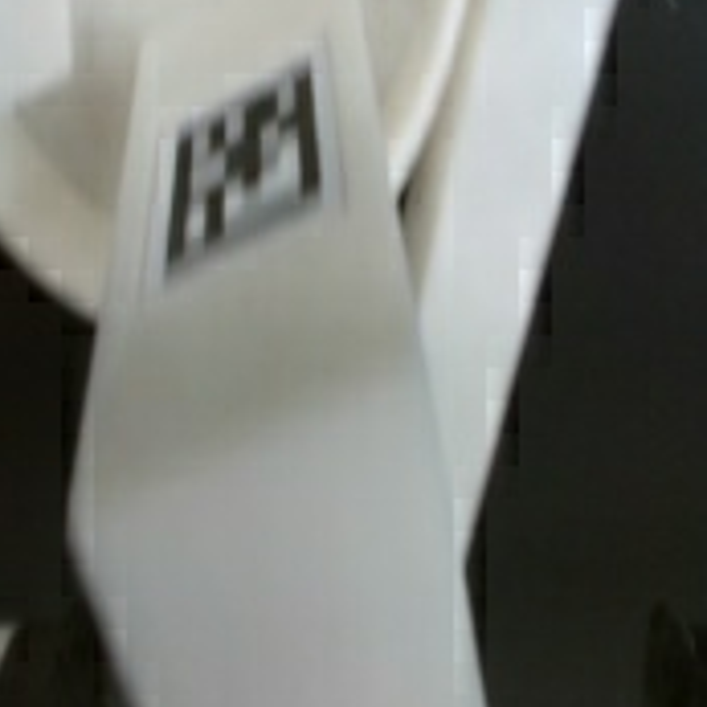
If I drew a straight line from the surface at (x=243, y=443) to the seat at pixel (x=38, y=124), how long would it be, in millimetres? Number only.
88
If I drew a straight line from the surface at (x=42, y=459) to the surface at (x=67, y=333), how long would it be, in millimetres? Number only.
22
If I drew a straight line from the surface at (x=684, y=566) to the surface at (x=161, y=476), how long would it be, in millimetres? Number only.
165
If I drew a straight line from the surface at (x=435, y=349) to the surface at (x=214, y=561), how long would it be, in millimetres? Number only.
71
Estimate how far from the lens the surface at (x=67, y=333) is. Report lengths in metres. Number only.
0.154
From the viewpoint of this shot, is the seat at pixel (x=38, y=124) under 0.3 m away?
yes
